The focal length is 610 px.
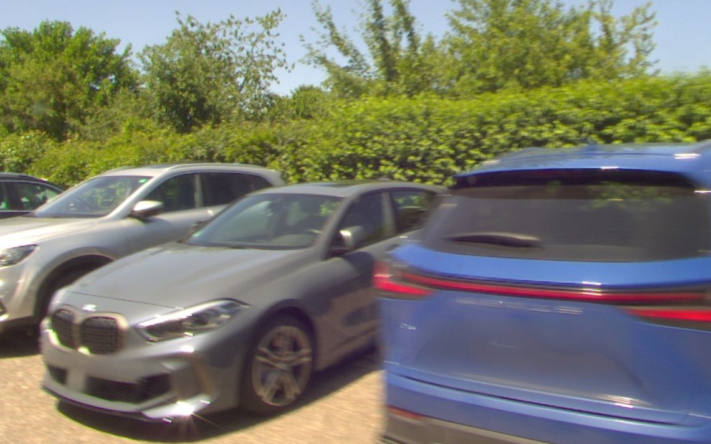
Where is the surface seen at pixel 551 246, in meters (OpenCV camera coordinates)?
(0.84, 0.10, 2.55)

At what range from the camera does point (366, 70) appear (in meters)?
12.4

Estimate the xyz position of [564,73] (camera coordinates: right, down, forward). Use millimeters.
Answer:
(4010, -2746, 11319)

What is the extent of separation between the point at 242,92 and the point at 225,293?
25.6 m

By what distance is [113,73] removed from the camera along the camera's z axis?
37.7 metres

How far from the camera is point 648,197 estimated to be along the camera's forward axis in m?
2.16

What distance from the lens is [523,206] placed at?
2525mm

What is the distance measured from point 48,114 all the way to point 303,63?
16.2 meters

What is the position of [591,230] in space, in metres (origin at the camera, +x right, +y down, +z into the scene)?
(0.95, 0.04, 2.40)

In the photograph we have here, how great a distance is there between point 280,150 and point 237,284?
7653 millimetres

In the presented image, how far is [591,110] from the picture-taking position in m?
7.59

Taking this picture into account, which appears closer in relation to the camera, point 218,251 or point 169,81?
point 218,251

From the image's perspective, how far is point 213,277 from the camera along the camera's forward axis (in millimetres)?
4069

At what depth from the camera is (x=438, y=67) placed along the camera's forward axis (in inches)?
508

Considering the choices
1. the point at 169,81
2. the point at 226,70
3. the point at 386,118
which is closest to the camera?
the point at 386,118

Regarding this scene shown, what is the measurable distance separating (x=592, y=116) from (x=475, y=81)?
565 cm

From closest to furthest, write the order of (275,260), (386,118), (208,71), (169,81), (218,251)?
1. (275,260)
2. (218,251)
3. (386,118)
4. (169,81)
5. (208,71)

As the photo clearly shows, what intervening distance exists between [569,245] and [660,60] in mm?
10836

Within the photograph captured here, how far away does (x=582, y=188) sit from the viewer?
2401mm

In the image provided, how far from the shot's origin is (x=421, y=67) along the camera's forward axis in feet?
36.3

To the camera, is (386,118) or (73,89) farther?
(73,89)

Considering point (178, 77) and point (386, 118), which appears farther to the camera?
point (178, 77)

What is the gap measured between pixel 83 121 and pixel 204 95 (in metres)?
3.97
